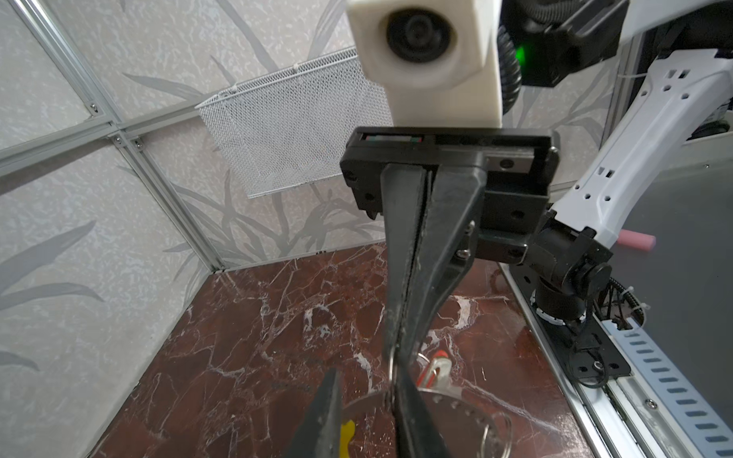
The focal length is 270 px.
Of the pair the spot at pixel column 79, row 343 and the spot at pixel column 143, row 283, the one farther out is the spot at pixel column 143, row 283.
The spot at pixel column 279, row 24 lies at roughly 0.493 meters from the camera.
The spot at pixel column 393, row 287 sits 0.110 meters from the camera.
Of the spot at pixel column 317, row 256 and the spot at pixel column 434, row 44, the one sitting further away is the spot at pixel column 317, row 256.
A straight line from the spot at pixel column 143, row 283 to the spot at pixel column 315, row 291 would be 0.388 meters long.
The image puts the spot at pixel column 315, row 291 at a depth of 0.580 meters.
